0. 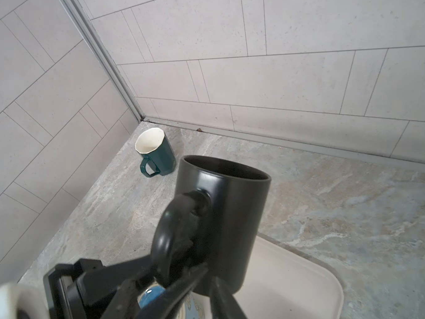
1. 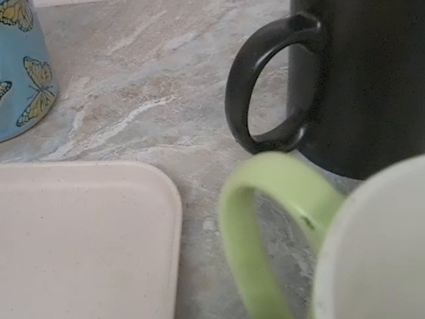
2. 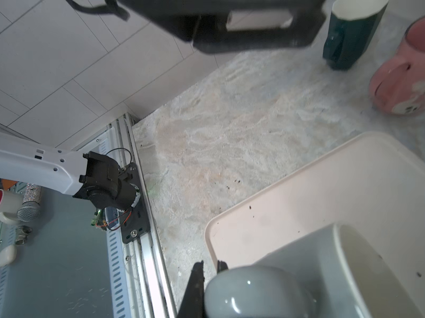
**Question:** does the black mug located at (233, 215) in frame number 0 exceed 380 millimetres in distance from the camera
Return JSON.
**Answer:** {"value": false}

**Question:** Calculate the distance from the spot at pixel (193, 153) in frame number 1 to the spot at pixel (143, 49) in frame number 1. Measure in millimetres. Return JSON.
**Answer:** {"value_mm": 122}

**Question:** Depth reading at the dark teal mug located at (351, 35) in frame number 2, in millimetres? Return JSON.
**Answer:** {"value_mm": 358}

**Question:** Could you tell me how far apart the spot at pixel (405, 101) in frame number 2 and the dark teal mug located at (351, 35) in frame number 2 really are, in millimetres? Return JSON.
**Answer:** {"value_mm": 147}

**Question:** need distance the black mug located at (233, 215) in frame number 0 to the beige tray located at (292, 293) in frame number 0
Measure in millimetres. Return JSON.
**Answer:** {"value_mm": 294}

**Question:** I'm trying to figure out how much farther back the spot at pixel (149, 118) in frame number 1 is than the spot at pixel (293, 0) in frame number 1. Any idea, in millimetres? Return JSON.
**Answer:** {"value_mm": 79}

